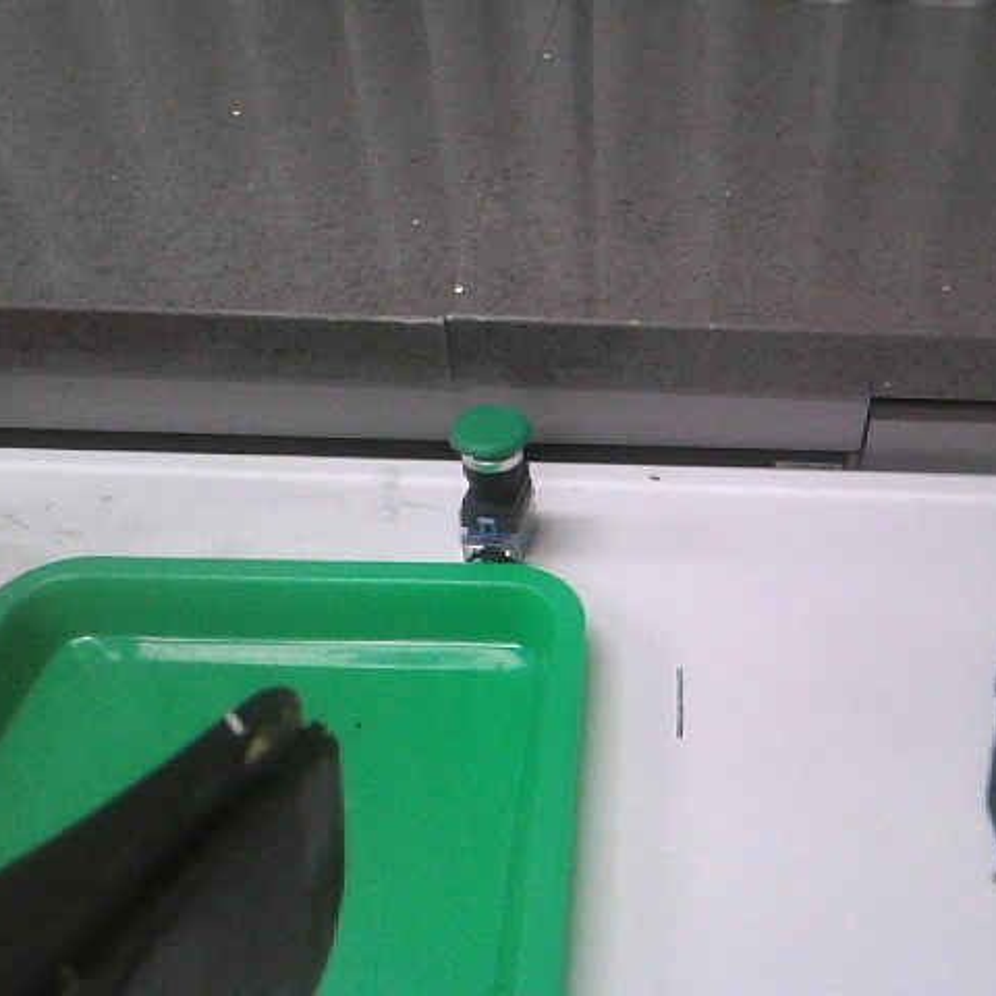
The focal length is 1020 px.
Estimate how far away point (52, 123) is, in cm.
70.6
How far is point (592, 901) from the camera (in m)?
0.378
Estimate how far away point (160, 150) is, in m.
0.676
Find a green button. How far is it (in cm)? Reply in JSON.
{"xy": [488, 430], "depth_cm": 47.9}
